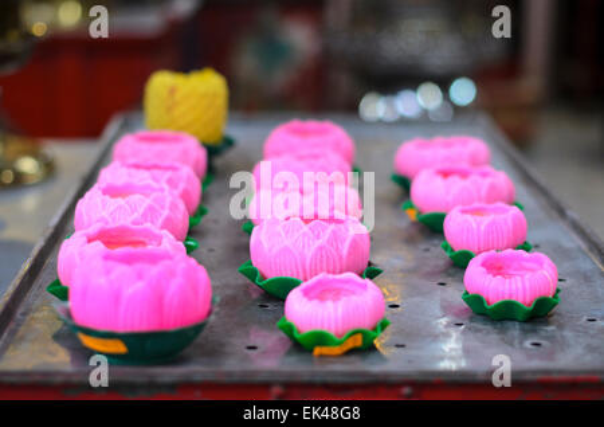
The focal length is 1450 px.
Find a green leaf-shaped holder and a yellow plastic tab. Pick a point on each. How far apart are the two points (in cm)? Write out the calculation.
Green leaf-shaped holder: at (133, 341), depth ≈ 96.0 cm
Yellow plastic tab: at (104, 344), depth ≈ 96.6 cm
Gap across the image ≈ 2.1 cm
Depth gap = 96.6 − 96.0 = 0.6 cm
Distance = √(gap across the image² + depth gap²) = √(2.1² + 0.6²) = 2.2 cm
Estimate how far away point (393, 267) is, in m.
1.173
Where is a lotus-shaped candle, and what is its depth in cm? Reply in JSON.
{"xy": [138, 304], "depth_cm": 96.2}
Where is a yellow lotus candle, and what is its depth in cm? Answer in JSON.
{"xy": [188, 104], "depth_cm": 149.0}
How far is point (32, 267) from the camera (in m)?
1.125
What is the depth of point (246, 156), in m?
1.551
